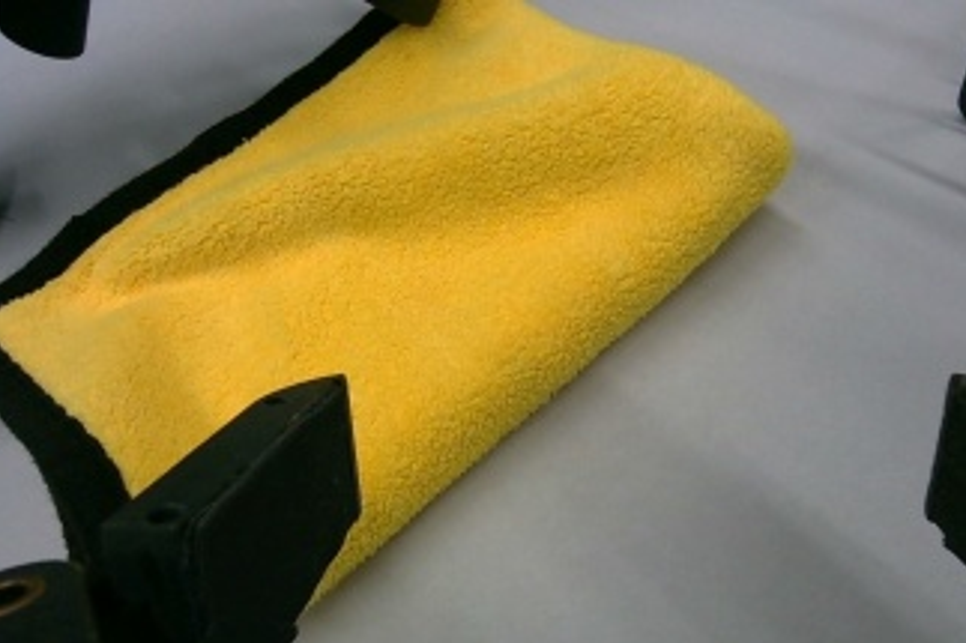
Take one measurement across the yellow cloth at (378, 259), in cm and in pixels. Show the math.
Real size ~ 17.1 cm
Edges: (125, 482), (624, 44)
Apparent size = sqrt((624 - 125)**2 + (482 - 44)**2) = 664 px
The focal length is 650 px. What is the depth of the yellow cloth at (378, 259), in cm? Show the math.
Distance from the camera = focal length * real size / apparent size = 650 * 17.1 / 664 = 16.7 cm
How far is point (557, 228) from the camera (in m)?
0.172
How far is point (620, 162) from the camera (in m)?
0.170
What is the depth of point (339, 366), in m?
0.166
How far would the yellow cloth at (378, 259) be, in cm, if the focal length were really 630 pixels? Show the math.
Distance from the camera = focal length * real size / apparent size = 630 * 17.1 / 664 = 16.2 cm
